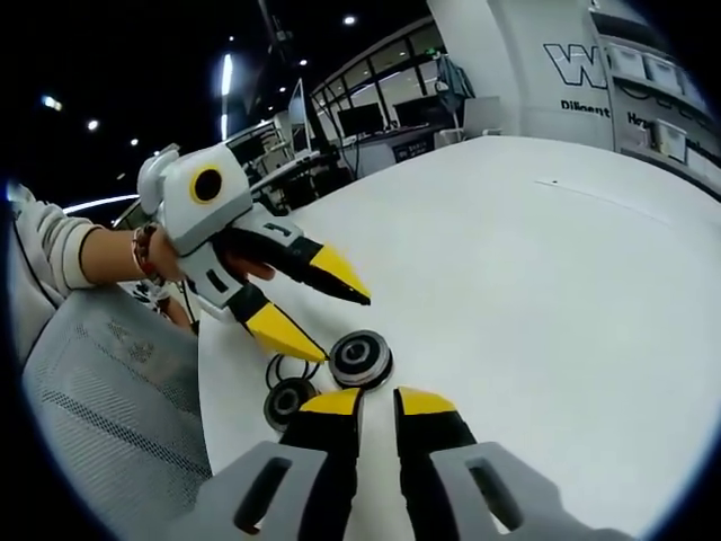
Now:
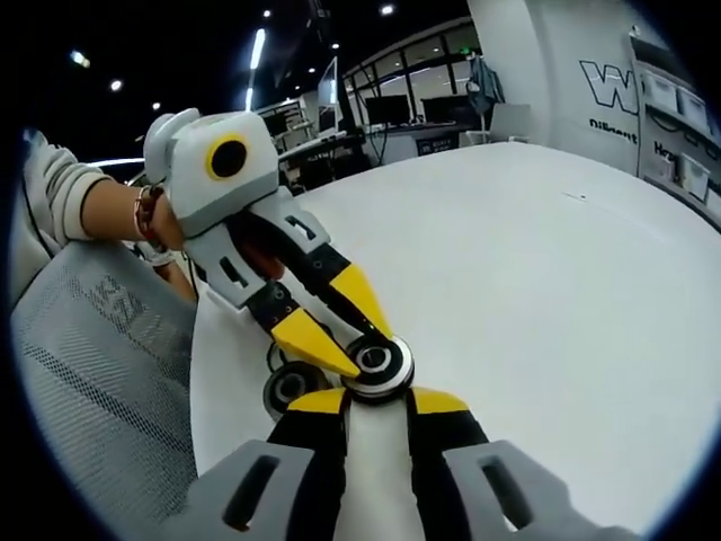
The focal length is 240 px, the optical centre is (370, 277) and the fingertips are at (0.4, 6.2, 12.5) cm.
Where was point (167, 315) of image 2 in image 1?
[172, 350]
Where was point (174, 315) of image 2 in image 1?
[178, 349]
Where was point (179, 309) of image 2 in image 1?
[182, 343]
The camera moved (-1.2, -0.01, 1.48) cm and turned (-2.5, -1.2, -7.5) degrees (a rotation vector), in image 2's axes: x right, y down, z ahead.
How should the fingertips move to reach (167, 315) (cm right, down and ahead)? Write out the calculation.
Same point in image 1: (172, 350)
Lens distortion: too large to triangulate
Depth by eye ≈ 20.2 cm
Right of the camera ≈ -23.8 cm
Down from the camera ≈ 4.4 cm
Offset = (right, down, depth) − fingertips = (-23.8, 4.4, 20.2) − (0.4, 6.2, 12.5) = (-24.2, -1.8, 7.7) cm
Is that point where the fingertips would close? no
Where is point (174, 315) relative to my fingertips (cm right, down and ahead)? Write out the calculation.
Same point in image 1: (178, 349)
Lens distortion: too large to triangulate
Depth by eye ≈ 21.2 cm
Right of the camera ≈ -23.5 cm
Down from the camera ≈ 4.5 cm
Offset = (right, down, depth) − fingertips = (-23.5, 4.5, 21.2) − (0.4, 6.2, 12.5) = (-23.9, -1.7, 8.7) cm
Is that point where the fingertips would close? no
